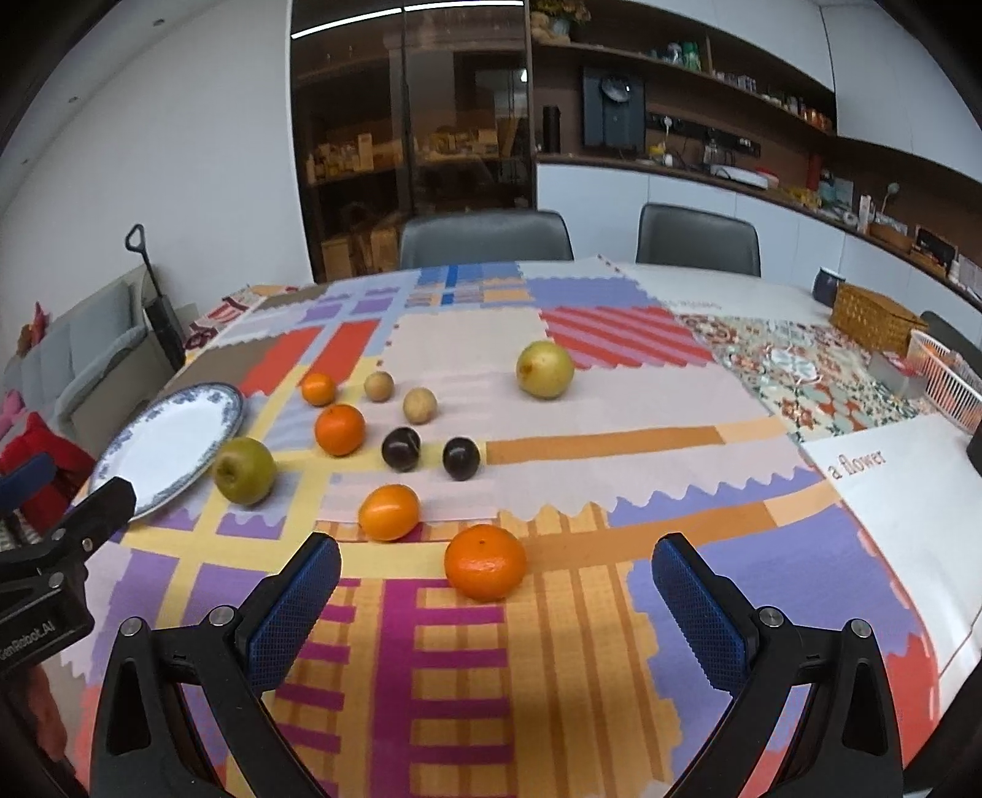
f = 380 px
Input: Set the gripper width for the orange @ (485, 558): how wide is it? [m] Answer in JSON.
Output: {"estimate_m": 0.038}
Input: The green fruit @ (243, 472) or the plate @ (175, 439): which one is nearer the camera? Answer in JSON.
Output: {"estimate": "green fruit"}
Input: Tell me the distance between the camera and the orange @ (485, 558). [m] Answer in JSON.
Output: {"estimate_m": 0.169}
